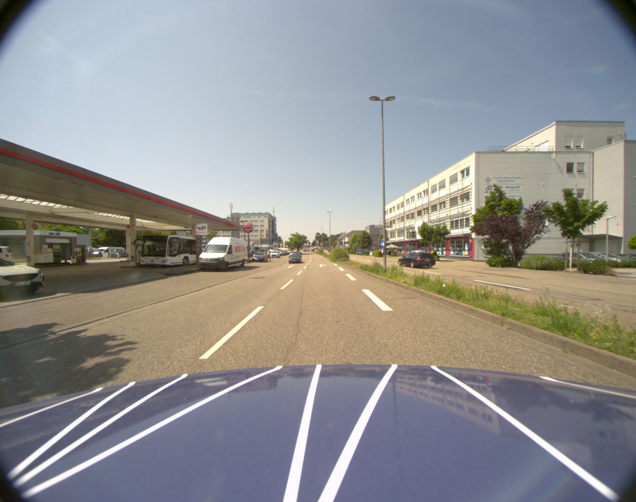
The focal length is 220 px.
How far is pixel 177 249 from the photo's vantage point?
2112 centimetres

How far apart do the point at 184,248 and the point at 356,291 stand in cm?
2396

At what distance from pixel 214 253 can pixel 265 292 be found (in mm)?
10006

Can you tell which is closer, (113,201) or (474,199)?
(113,201)

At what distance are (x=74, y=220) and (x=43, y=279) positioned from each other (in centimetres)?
2273

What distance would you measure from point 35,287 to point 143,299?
358 centimetres

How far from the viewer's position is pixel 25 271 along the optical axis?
7891 millimetres

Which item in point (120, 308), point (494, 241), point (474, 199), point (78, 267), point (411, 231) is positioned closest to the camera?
point (120, 308)

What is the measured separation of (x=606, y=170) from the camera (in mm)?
27692

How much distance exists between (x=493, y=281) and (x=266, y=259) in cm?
2817

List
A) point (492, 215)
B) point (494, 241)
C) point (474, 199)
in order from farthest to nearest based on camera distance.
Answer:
1. point (474, 199)
2. point (494, 241)
3. point (492, 215)

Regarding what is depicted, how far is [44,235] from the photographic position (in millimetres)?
33445

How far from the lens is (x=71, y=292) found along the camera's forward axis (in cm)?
916

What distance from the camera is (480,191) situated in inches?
1139

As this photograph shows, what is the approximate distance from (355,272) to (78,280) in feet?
54.0

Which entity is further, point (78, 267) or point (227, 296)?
point (78, 267)

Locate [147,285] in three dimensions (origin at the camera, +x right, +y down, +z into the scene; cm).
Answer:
(-847, 157, 1099)

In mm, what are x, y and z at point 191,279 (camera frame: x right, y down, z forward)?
(-7549, 1537, 13189)

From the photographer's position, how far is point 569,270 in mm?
13923

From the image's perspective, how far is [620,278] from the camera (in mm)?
11644

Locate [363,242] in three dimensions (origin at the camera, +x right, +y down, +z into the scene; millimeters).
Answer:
(13055, -3343, 66191)

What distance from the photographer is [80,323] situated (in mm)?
5543
